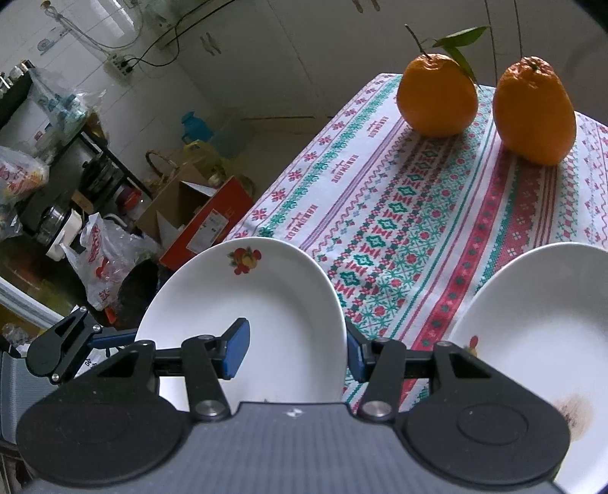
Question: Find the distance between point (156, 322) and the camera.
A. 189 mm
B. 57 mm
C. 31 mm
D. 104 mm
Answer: A

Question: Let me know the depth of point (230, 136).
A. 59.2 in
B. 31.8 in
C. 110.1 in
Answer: A

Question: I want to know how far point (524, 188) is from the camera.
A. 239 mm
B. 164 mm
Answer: B

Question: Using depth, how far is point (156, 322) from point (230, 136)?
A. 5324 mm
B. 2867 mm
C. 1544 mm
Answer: C

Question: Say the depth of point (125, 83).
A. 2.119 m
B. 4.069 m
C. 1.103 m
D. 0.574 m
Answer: C

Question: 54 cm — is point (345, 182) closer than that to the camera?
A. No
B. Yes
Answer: B

